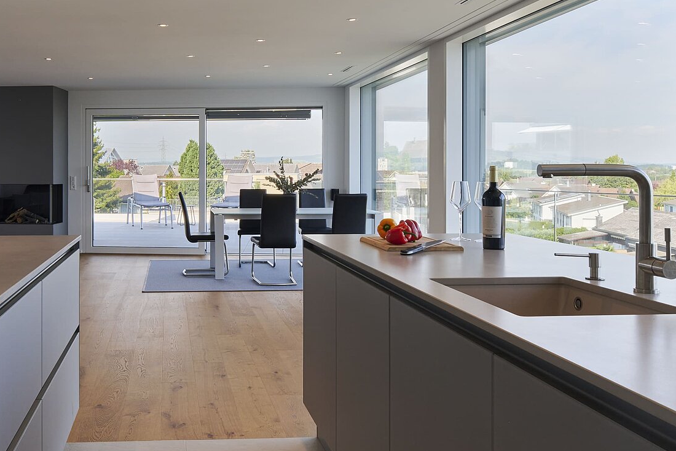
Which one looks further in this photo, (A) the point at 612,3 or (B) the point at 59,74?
(B) the point at 59,74

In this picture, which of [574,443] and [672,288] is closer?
[574,443]

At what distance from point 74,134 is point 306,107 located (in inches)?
132

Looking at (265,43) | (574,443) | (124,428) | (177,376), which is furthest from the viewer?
(265,43)

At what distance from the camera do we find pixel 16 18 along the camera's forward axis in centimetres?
483

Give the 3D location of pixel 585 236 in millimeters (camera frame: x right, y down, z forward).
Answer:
(1571, 54, 4608)

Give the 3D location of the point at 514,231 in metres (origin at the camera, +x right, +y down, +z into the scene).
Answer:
(1.38, 0.03, 5.60)

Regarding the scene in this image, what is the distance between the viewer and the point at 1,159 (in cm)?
839

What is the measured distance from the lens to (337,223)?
7009mm

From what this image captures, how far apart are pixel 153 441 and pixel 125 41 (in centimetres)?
406

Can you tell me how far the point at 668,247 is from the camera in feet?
5.30

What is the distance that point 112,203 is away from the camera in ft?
30.3

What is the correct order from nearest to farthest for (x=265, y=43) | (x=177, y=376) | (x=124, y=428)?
(x=124, y=428), (x=177, y=376), (x=265, y=43)

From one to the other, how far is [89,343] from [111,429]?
5.11ft

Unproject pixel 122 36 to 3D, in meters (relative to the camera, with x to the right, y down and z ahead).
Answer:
(-1.89, -1.66, 5.56)

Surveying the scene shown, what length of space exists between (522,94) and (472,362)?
4.28 metres

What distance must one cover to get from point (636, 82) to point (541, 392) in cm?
341

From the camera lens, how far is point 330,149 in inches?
381

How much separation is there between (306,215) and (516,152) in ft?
7.90

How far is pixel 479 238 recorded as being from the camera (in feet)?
9.45

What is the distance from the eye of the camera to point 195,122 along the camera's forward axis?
932 cm

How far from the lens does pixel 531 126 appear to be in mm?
5177

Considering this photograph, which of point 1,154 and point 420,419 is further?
point 1,154
